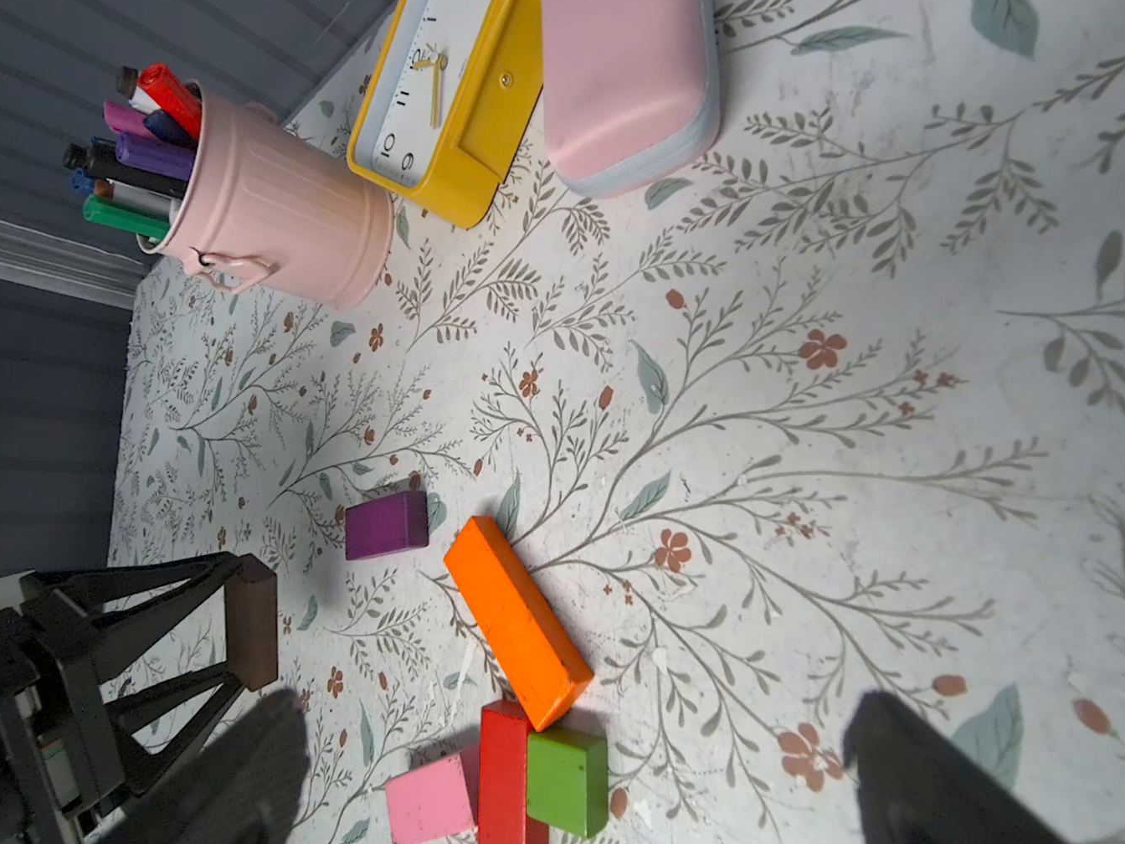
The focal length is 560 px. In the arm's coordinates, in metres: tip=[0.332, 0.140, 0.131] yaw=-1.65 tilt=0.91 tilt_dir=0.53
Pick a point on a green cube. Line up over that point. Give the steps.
Green cube: pixel (569, 778)
Spot straight below the gripper: (804, 637)
Gap right in the image ≈ -0.090 m
Gap up in the image ≈ -0.054 m
Image right, in the arm's axes = (cos(yaw), sin(yaw)) = (cos(-1.65), sin(-1.65)) = (-0.079, -0.997)
Image up, in the arm's axes = (-sin(yaw), cos(yaw)) = (0.997, -0.079)
Move = gap right * image right + gap up * image up = -0.090 * (-0.079, -0.997) + (-0.054) * (0.997, -0.079) = (-0.047, 0.094) m
Target = tip + move = (0.332, 0.140) + (-0.047, 0.094) = (0.285, 0.234) m
Length of the move = sqrt((-0.047)^2 + 0.094^2) = 0.105 m
Lined up before moving (within 0.02 m)? 0.105 >= 0.02, so no
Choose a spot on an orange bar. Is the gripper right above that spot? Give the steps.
Orange bar: pixel (547, 670)
Spot straight below the gripper: (804, 637)
Gap right in the image ≈ -0.102 m
Gap up in the image ≈ -0.019 m
Image right, in the arm's axes = (cos(yaw), sin(yaw)) = (cos(-1.65), sin(-1.65)) = (-0.079, -0.997)
Image up, in the arm's axes = (-sin(yaw), cos(yaw)) = (0.997, -0.079)
Move = gap right * image right + gap up * image up = -0.102 * (-0.079, -0.997) + (-0.019) * (0.997, -0.079) = (-0.011, 0.103) m
Target = tip + move = (0.332, 0.140) + (-0.011, 0.103) = (0.321, 0.243) m
Length of the move = sqrt((-0.011)^2 + 0.103^2) = 0.104 m
Lined up (within 0.02 m)? 0.104 >= 0.02, so no
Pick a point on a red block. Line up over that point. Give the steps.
Red block: pixel (513, 837)
Spot straight below the gripper: (804, 637)
Gap right in the image ≈ -0.121 m
Gap up in the image ≈ -0.082 m
Image right, in the arm's axes = (cos(yaw), sin(yaw)) = (cos(-1.65), sin(-1.65)) = (-0.079, -0.997)
Image up, in the arm's axes = (-sin(yaw), cos(yaw)) = (0.997, -0.079)
Move = gap right * image right + gap up * image up = -0.121 * (-0.079, -0.997) + (-0.082) * (0.997, -0.079) = (-0.072, 0.127) m
Target = tip + move = (0.332, 0.140) + (-0.072, 0.127) = (0.260, 0.267) m
Length of the move = sqrt((-0.072)^2 + 0.127^2) = 0.146 m
Lined up before moving (within 0.02 m)? 0.146 >= 0.02, so no
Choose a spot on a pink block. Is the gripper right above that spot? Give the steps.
Pink block: pixel (435, 792)
Spot straight below the gripper: (804, 637)
Gap right in the image ≈ -0.169 m
Gap up in the image ≈ -0.076 m
Image right, in the arm's axes = (cos(yaw), sin(yaw)) = (cos(-1.65), sin(-1.65)) = (-0.079, -0.997)
Image up, in the arm's axes = (-sin(yaw), cos(yaw)) = (0.997, -0.079)
Move = gap right * image right + gap up * image up = -0.169 * (-0.079, -0.997) + (-0.076) * (0.997, -0.079) = (-0.062, 0.174) m
Target = tip + move = (0.332, 0.140) + (-0.062, 0.174) = (0.270, 0.314) m
Length of the move = sqrt((-0.062)^2 + 0.174^2) = 0.185 m
Lined up (within 0.02 m)? 0.185 >= 0.02, so no
